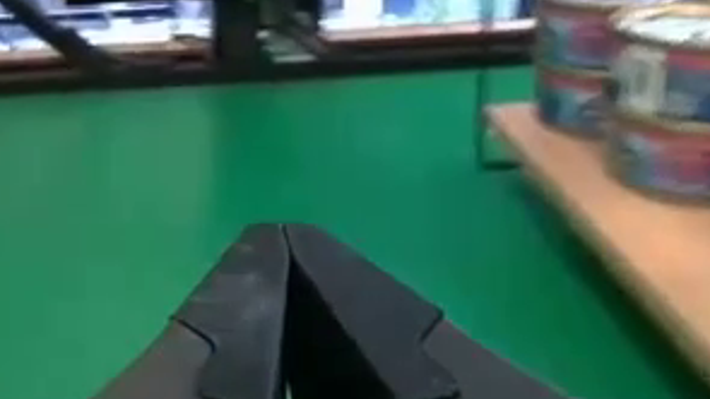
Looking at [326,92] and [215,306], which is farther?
[326,92]

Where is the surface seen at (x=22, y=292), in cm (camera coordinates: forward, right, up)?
(40.6, -17.9, -5.1)

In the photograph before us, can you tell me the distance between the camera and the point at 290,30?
2.456ft

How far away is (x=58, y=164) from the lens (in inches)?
22.10

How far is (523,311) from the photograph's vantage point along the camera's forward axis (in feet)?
1.359

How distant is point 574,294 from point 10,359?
0.923ft

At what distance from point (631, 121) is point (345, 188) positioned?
7.36 inches

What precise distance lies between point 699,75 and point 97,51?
0.539m

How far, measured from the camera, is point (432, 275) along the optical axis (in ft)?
1.445

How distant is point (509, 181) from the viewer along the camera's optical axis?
55.1 cm

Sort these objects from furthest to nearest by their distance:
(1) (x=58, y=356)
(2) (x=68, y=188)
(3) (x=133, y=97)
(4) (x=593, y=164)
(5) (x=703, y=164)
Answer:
(3) (x=133, y=97), (2) (x=68, y=188), (4) (x=593, y=164), (5) (x=703, y=164), (1) (x=58, y=356)

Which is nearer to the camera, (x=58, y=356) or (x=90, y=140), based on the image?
(x=58, y=356)

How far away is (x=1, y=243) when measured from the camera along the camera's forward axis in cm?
44.9

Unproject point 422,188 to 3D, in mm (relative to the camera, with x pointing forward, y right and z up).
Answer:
(536, 42, 8)

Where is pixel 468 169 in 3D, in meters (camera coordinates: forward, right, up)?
(0.566, 0.075, 0.022)

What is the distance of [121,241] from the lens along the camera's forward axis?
1.504 feet

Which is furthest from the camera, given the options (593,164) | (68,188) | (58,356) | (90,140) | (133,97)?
(133,97)

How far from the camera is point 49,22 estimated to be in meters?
0.712

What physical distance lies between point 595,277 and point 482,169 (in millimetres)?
142

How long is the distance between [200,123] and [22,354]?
1.032 feet

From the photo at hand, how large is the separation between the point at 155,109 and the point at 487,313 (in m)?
0.388

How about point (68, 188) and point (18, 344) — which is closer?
point (18, 344)

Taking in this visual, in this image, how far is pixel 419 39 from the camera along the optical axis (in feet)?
2.615
